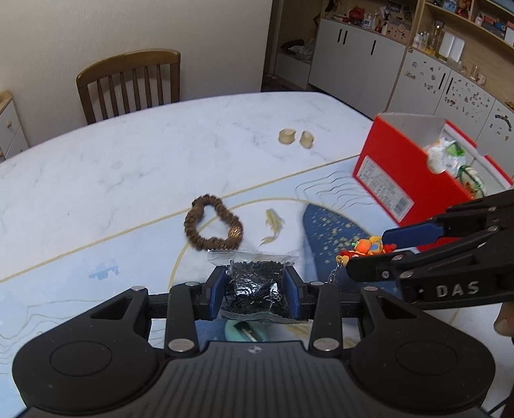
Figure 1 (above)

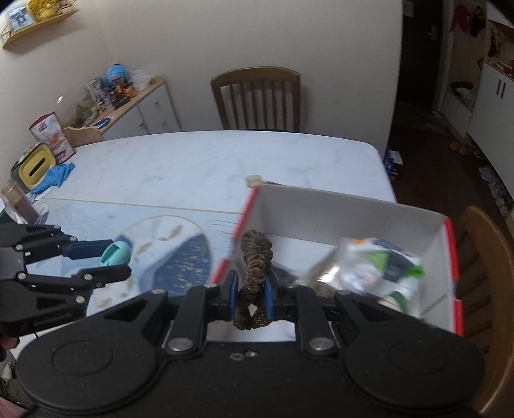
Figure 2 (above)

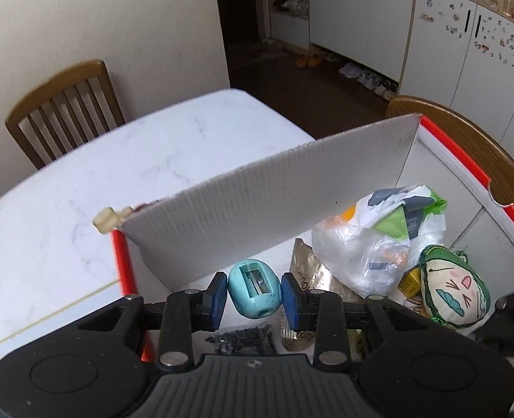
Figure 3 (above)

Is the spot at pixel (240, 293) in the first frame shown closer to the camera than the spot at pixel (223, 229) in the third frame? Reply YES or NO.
YES
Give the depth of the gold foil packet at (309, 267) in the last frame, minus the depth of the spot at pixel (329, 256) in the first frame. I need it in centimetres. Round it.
-5
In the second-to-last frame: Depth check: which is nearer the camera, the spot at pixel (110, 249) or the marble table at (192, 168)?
spot at pixel (110, 249)
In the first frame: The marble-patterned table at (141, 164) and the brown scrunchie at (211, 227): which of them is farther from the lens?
marble-patterned table
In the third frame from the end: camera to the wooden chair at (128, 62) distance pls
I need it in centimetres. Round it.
79
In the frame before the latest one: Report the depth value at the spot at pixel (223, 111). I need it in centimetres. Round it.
119
